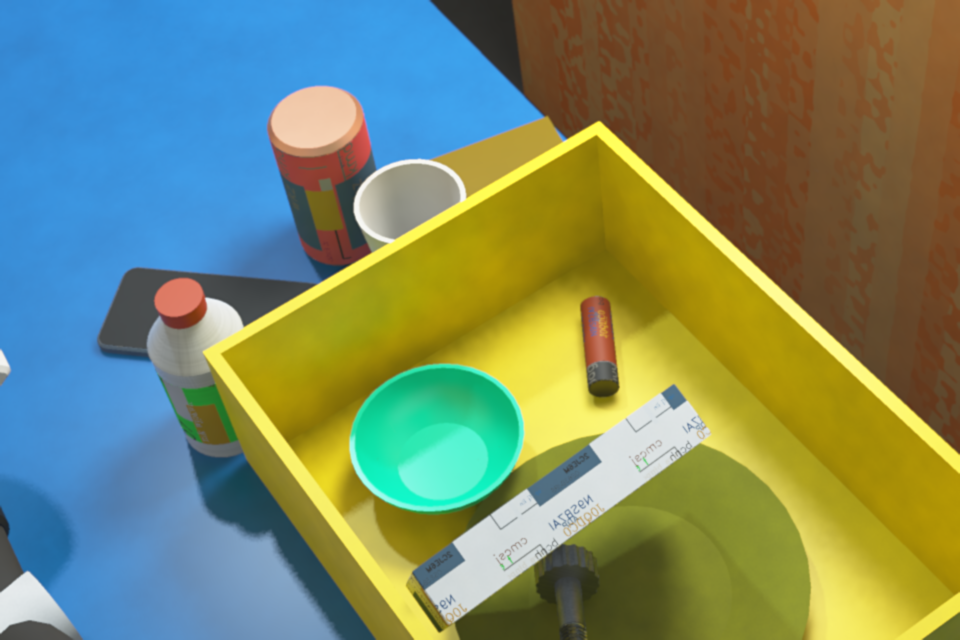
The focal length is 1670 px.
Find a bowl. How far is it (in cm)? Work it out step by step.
Location: (437, 438)
Edge pixels: (350, 439), (523, 439)
Apparent span = 523 - 350 = 173 px
True span: about 11.0 cm
Depth = focal length * true span / apparent span = 1670 * 11.0 / 173 = 106.2 cm
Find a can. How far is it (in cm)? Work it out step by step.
Location: (323, 169)
Edge pixels: (284, 187), (375, 164)
Apparent span = sqrt((375 - 284)^2 + (187 - 164)^2) = 94 px
True span: about 6.4 cm
Depth = focal length * true span / apparent span = 1670 * 6.4 / 94 = 113.7 cm
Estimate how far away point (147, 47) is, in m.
1.375
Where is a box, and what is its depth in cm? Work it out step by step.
Location: (555, 508)
Edge pixels: (420, 606), (692, 408)
Apparent span = sqrt((692 - 420)^2 + (606 - 408)^2) = 336 px
True span: about 18.7 cm
Depth = focal length * true span / apparent span = 1670 * 18.7 / 336 = 92.9 cm
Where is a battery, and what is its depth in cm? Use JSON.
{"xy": [599, 347], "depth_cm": 110.7}
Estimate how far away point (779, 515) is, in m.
1.017
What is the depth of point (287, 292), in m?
1.187
